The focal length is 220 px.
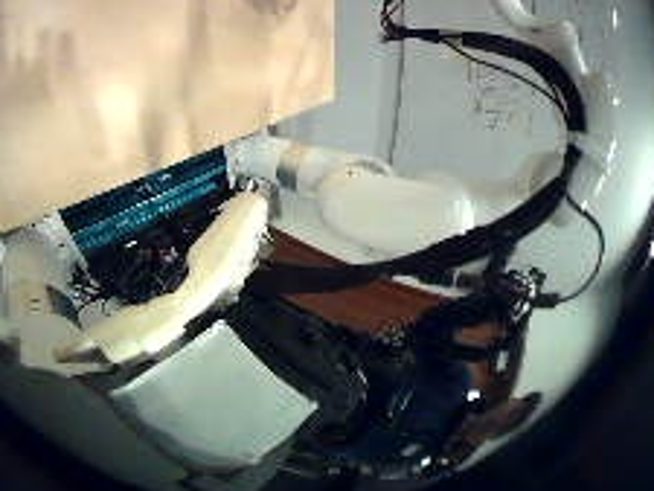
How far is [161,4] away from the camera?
98mm

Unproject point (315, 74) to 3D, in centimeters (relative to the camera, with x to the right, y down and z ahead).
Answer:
(-1.5, -44.5, 47.1)

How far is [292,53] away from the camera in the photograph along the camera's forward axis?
0.352 meters

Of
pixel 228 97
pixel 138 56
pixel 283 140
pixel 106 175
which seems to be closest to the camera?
pixel 138 56

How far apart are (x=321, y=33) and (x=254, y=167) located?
43.1 cm

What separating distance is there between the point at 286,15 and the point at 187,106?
0.307 metres

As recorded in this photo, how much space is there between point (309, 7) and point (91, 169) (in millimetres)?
585

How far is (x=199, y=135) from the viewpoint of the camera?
0.917 ft

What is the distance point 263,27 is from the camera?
247 millimetres

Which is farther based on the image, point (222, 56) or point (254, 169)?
point (254, 169)

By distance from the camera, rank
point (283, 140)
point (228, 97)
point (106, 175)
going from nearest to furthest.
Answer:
point (106, 175) → point (228, 97) → point (283, 140)

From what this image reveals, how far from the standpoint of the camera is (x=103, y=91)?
0.126 meters

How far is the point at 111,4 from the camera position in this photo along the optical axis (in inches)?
2.25

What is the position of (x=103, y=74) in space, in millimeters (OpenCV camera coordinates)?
(-252, -147, 112)

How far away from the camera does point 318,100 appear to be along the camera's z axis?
546 millimetres

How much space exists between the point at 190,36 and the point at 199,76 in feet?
0.213

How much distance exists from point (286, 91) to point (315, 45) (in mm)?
183

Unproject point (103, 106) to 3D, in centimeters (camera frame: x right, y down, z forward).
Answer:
(-25.9, -11.8, 13.7)

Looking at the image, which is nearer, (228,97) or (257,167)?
(228,97)

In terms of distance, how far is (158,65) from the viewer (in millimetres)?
157

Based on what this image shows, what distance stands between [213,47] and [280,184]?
0.278 meters

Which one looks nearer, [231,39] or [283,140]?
[231,39]

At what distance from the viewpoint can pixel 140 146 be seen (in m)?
0.212
